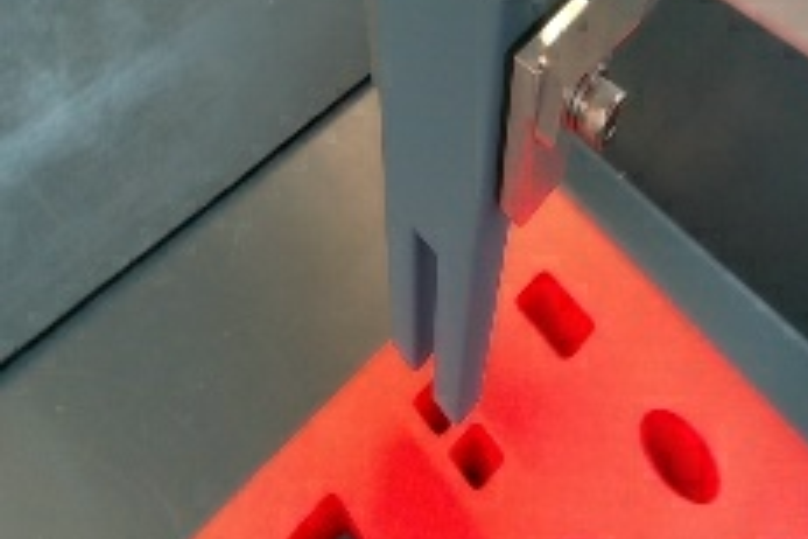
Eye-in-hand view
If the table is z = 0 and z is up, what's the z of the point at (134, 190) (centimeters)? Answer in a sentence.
The point at (134, 190) is 2.4 cm above the table.
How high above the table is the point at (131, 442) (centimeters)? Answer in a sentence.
The point at (131, 442) is 0.0 cm above the table.
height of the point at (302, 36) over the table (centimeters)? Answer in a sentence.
Measured up from the table, the point at (302, 36) is at 3.2 cm.
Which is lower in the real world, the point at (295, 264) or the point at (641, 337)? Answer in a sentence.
Of the point at (295, 264) and the point at (641, 337), the point at (295, 264) is lower.
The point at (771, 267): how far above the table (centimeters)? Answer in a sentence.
Measured up from the table, the point at (771, 267) is at 1.9 cm.
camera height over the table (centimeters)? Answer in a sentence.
The lens's height over the table is 29.3 cm.
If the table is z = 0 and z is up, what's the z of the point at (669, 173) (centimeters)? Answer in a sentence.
The point at (669, 173) is 2.2 cm above the table.
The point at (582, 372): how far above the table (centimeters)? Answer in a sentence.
Relative to the table, the height of the point at (582, 372) is 4.9 cm.
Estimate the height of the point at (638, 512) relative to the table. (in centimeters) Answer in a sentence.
Relative to the table, the height of the point at (638, 512) is 5.0 cm.
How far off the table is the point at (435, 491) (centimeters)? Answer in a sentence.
Measured up from the table, the point at (435, 491) is at 4.9 cm.
